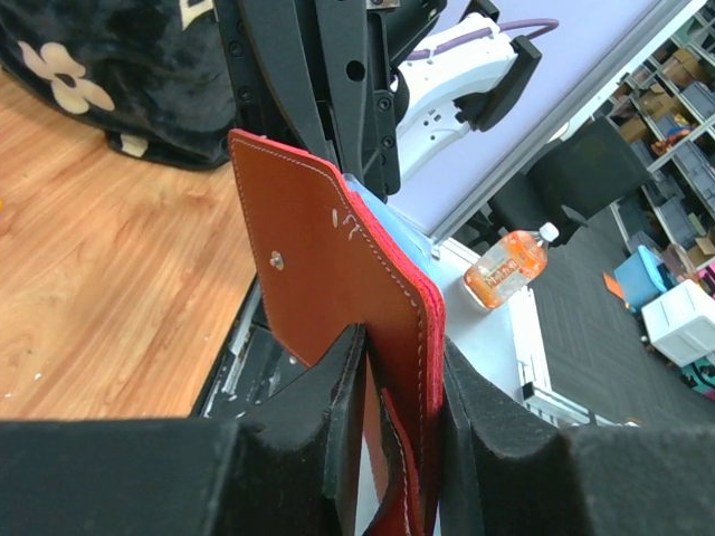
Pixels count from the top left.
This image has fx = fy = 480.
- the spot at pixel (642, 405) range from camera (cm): 284.9
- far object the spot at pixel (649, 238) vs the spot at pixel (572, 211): spot at pixel (649, 238)
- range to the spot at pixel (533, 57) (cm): 45.9
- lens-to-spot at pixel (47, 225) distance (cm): 56.4
